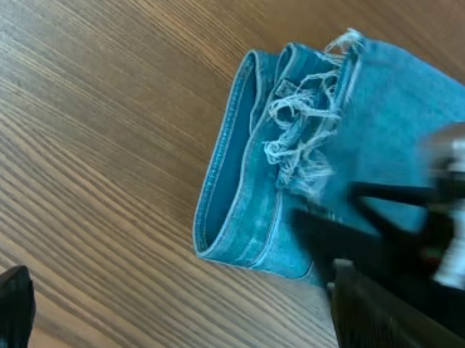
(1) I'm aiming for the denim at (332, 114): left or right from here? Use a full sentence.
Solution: The side of the gripper that the denim at (332, 114) is on is the right.
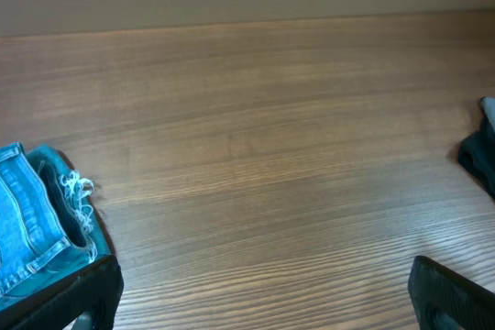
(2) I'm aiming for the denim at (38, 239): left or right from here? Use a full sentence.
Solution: The side of the gripper that the denim at (38, 239) is on is the left.
